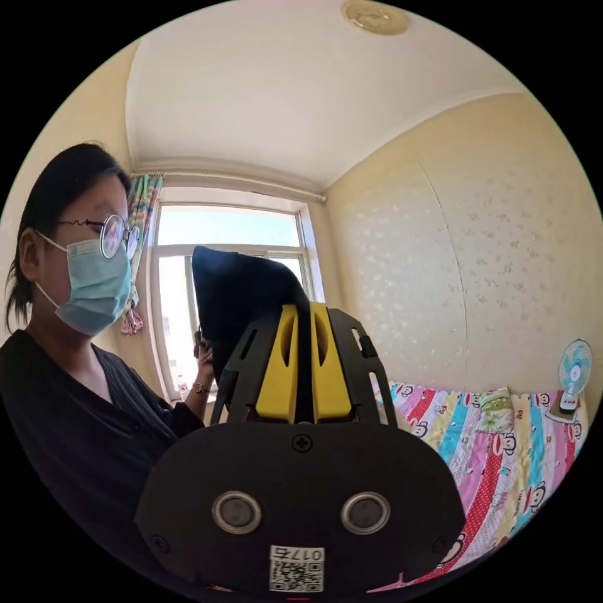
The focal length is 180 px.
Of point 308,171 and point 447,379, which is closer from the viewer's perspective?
point 447,379

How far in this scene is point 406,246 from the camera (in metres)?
1.484

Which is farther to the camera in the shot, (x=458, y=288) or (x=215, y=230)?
(x=215, y=230)

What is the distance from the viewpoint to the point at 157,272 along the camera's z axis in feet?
4.542

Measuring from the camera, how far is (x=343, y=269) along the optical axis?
223.0 centimetres

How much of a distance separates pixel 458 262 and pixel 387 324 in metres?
0.960

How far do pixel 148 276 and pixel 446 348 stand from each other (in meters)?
2.830

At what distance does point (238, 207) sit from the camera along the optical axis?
199.8cm

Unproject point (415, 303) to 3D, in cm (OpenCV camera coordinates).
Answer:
(108.8, -3.1, 148.9)

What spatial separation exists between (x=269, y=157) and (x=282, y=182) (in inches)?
16.24

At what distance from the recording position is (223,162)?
1547 mm

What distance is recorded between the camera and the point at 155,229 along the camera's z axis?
1444 mm

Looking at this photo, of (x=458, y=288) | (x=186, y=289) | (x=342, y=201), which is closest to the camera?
(x=458, y=288)

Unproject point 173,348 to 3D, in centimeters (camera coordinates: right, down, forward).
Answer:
(-121.9, 39.7, 137.8)

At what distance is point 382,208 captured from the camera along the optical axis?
5.342 feet

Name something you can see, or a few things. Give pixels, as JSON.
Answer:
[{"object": "window", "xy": [219, 239]}, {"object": "striped cartoon sheet", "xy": [502, 453]}, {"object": "black long pants", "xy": [235, 295]}, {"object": "small fan", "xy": [572, 370]}]

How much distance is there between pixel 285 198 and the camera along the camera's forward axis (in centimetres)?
204.3

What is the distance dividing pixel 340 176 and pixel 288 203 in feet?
2.763
